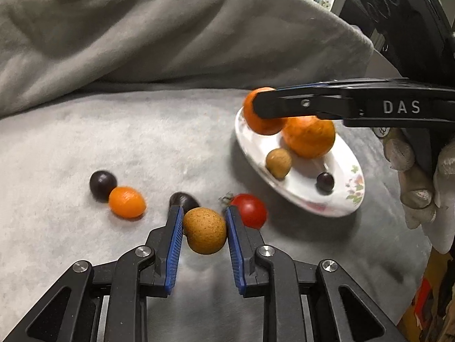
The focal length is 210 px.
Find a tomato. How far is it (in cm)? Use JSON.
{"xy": [250, 210], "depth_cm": 15.4}
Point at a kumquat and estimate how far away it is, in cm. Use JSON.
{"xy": [127, 202], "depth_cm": 14.3}
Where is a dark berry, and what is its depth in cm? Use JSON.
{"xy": [325, 181], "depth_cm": 20.3}
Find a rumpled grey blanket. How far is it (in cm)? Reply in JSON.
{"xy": [140, 30], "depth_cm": 20.3}
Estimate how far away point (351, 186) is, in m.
0.204
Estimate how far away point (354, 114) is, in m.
0.075
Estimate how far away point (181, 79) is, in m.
0.291
